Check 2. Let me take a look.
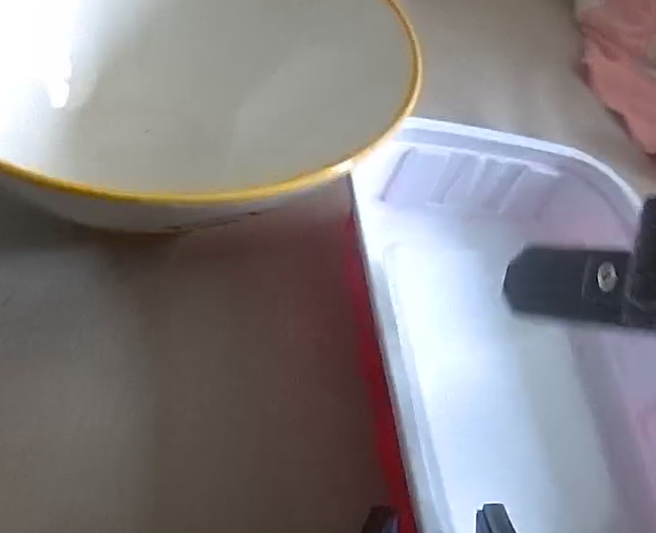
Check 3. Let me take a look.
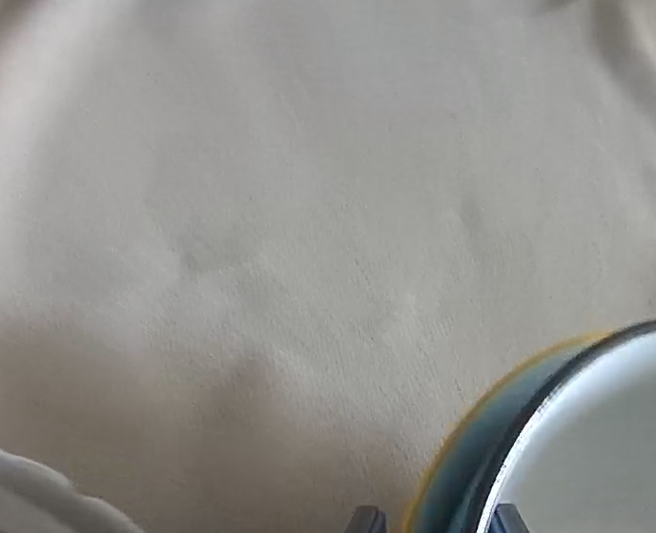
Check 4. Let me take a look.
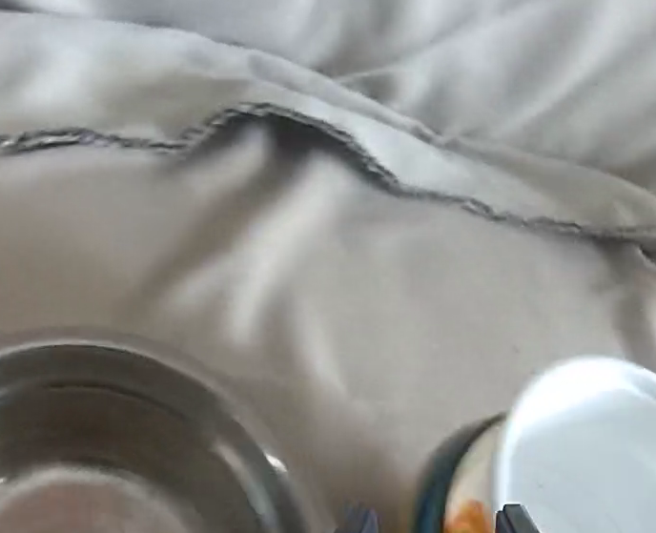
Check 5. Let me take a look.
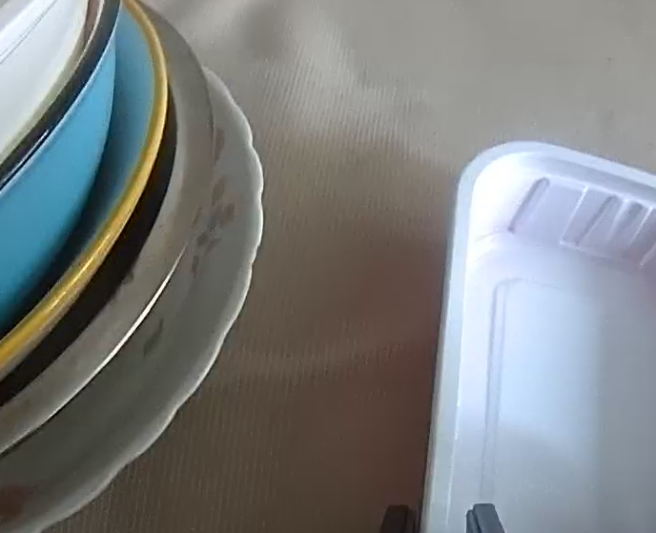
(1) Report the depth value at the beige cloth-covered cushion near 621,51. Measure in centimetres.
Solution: 32.0 centimetres
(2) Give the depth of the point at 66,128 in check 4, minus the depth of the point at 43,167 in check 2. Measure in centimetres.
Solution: 18.3 centimetres
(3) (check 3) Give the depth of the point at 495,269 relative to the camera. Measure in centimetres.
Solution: 25.0 centimetres
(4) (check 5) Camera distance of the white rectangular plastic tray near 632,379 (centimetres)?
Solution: 18.4 centimetres
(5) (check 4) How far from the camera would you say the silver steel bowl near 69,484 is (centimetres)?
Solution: 27.0 centimetres
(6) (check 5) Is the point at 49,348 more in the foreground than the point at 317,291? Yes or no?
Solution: yes
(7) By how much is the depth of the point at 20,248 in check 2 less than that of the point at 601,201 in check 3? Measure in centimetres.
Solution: 7.9 centimetres
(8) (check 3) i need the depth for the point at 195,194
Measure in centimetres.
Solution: 23.7 centimetres
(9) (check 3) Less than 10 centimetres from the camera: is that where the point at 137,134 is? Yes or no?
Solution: no
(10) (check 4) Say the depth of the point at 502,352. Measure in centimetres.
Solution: 43.2 centimetres
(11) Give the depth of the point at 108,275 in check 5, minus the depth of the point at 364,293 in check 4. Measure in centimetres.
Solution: -29.5 centimetres
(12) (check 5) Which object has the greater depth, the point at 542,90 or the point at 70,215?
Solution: the point at 542,90
